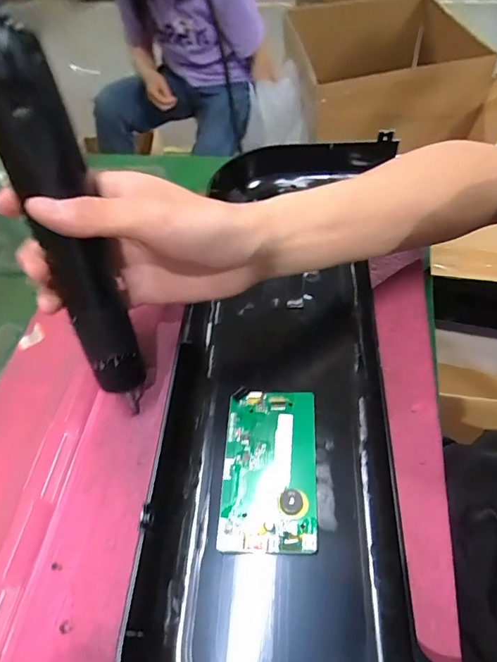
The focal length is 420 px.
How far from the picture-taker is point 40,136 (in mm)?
223

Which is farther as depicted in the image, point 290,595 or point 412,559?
point 290,595

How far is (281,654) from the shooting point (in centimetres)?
23.5

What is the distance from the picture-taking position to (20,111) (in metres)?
0.209

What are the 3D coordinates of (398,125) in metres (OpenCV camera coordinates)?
(0.442, -0.594, 1.241)

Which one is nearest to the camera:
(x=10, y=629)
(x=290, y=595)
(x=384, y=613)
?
(x=384, y=613)

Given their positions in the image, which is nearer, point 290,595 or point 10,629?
point 10,629

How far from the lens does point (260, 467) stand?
0.268m

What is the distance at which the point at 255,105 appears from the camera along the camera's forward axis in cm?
130.0

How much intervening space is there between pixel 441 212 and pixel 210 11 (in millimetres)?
1284

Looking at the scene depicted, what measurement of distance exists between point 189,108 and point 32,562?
1561mm

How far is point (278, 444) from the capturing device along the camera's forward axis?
0.906 feet

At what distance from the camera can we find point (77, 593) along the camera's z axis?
0.243 metres

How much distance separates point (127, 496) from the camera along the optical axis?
27.3 centimetres

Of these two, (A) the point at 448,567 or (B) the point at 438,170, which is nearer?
(A) the point at 448,567

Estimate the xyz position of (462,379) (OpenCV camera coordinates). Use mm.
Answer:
(471, 109, 871)

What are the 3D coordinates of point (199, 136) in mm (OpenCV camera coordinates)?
(-171, -704, 1620)

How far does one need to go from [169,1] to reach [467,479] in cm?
136.4

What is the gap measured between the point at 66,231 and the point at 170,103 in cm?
127.8

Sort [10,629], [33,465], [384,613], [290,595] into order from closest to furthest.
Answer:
1. [384,613]
2. [10,629]
3. [290,595]
4. [33,465]

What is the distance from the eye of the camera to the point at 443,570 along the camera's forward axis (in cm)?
22.3

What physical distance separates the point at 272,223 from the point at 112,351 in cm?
13.1

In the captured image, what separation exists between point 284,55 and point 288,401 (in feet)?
4.563
